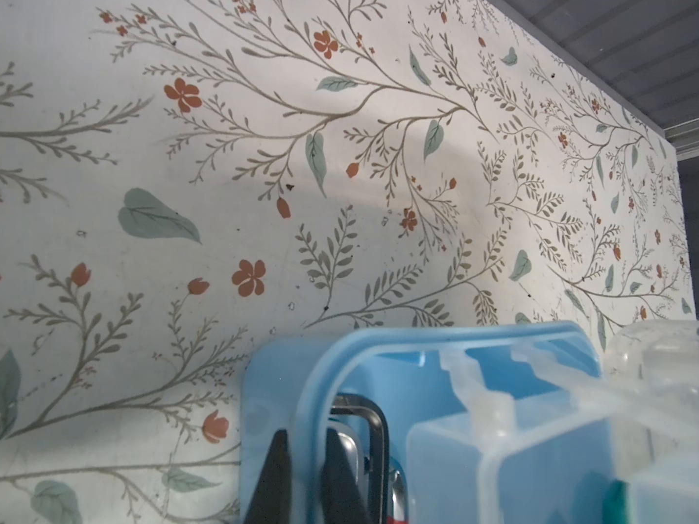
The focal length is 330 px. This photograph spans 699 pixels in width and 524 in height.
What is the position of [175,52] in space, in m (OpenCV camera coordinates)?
(-0.078, -0.087, 0.137)

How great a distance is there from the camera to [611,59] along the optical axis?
43.1 cm

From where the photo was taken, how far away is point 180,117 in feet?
0.443

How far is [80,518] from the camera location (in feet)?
0.335

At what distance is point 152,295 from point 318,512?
9.4cm

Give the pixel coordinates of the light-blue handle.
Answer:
(317, 393)

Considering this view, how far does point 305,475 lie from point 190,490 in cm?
7.7

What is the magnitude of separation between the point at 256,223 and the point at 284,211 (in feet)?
0.053

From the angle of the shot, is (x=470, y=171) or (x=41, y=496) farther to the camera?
(x=470, y=171)

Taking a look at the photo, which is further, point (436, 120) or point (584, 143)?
point (584, 143)

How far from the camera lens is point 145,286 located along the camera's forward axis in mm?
121

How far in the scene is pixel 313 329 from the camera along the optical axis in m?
0.163

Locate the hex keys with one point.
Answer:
[375,424]

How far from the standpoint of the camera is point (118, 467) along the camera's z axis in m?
0.110

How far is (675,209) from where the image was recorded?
1.634 feet

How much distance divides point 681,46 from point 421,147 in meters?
0.395

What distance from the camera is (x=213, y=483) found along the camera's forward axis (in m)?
0.129

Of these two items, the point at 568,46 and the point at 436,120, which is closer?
the point at 436,120

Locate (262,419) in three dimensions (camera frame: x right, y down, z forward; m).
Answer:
(-0.038, 0.063, 0.138)
